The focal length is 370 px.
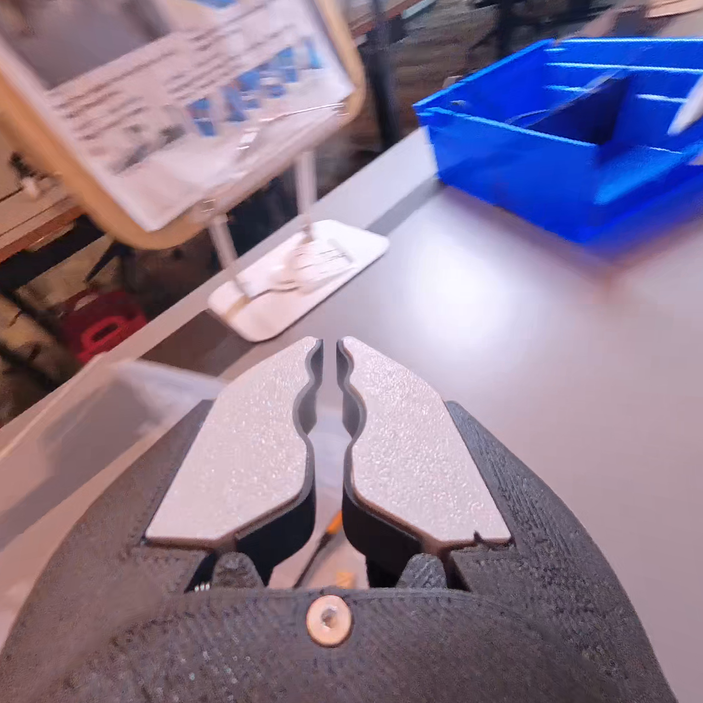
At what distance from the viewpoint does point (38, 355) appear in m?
2.061

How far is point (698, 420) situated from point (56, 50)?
51.7 cm

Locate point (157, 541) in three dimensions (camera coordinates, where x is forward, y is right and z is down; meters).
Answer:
(0.060, -0.033, 0.033)

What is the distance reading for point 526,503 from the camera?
0.071 metres

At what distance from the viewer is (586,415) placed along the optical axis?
0.925 ft

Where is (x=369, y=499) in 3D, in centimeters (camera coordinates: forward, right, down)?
(7.0, 0.3, 2.9)

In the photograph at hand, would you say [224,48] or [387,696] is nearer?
[387,696]

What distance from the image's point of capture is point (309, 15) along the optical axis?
0.391 meters

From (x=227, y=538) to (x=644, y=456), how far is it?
11.43 inches

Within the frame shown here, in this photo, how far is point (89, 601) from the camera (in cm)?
5.1

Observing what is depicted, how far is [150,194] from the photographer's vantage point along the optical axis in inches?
12.00

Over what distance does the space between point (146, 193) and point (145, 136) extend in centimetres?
4.6

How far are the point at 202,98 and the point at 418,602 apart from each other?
406 millimetres

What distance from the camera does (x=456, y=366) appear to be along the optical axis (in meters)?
0.341

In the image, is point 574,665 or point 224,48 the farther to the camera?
point 224,48

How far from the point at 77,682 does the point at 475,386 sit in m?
0.314

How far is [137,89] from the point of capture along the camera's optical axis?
11.73 inches

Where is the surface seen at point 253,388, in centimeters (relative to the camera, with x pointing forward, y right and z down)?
(9.8, -2.7, 1.0)

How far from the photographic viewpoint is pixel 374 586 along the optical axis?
0.232m

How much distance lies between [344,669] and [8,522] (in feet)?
1.187
